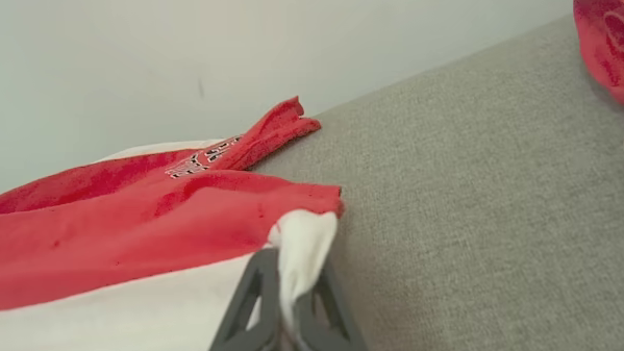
Is the spot at (555, 81) at a shallower depth than the spot at (528, 25)? True or false?

True

Would you say the spot at (472, 208) is behind the spot at (175, 54), depth-wise, from the camera's view? True or false?

False

Identify whichever of the spot at (410, 211) and the spot at (496, 22) lies farther from the camera.

spot at (496, 22)

Please give distance of the spot at (528, 25) from the spot at (555, 81). (Unit: centimetres) Just the number.

22.5

Any idea how far the spot at (175, 54) is from the spot at (472, 208)? (Unit: centimetres) Just the number.

35.5

Please report the distance between the lens and the spot at (368, 208). (Unit: centimetres) Just the number.

23.2

